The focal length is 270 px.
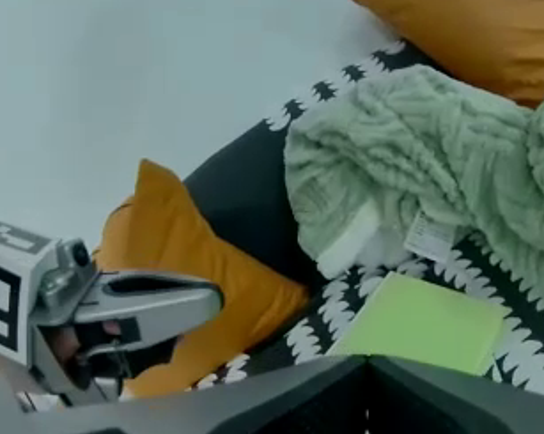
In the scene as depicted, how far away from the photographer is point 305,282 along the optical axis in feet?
1.636

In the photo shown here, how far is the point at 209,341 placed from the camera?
393 millimetres

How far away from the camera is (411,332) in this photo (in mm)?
250

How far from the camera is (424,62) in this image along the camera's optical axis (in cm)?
38.9

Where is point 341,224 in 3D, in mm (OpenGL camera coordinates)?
(96, -10, -371)

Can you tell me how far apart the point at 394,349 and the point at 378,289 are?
0.100 m

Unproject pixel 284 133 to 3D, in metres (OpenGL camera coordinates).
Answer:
(0.018, 0.152, -0.491)

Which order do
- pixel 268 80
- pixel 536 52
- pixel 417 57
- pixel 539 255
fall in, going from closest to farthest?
pixel 539 255, pixel 536 52, pixel 417 57, pixel 268 80

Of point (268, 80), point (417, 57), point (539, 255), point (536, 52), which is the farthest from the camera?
point (268, 80)

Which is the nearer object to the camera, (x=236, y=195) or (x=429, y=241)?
(x=429, y=241)

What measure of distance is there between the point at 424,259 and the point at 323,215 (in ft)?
0.526

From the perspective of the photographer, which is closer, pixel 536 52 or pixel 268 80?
pixel 536 52

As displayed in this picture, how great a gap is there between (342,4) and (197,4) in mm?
283

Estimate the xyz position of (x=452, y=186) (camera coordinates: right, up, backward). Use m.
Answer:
(0.188, 0.034, -0.239)

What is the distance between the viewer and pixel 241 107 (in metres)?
0.544

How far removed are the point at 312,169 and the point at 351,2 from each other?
372 mm

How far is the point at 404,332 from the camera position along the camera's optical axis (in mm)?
256

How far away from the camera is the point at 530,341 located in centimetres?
15.8

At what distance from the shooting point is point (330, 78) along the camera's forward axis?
1.592ft

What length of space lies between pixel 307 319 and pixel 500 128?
1.199 feet

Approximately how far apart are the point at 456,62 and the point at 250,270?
0.478 m

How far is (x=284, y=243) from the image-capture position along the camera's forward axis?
0.517m

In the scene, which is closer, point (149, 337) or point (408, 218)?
point (149, 337)
